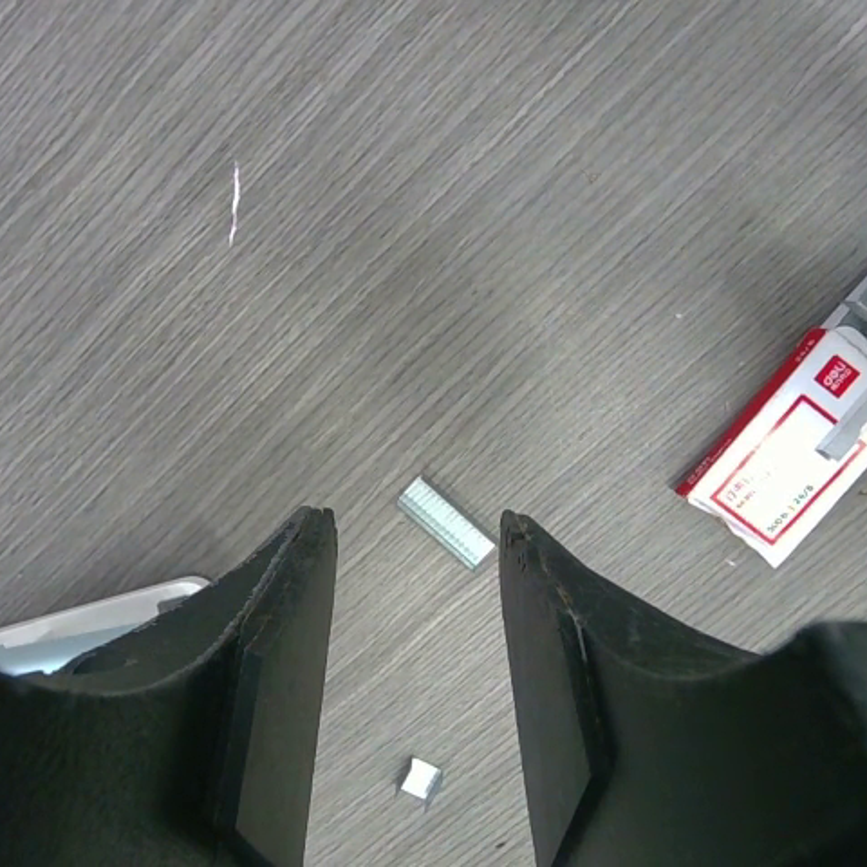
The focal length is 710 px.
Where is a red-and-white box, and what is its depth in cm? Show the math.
Pixel: (835, 405)
Opposite edges: (754, 400), (851, 483)
Size in the image = sqrt((851 - 754)^2 + (483 - 400)^2) = 128 px
Physical size ≈ 4.0 cm
Distance from the camera = focal length * physical size / size in the image = 710 * 4.0 / 128 = 22.2 cm
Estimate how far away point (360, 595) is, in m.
0.249
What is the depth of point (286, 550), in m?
0.117
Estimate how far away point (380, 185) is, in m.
0.223
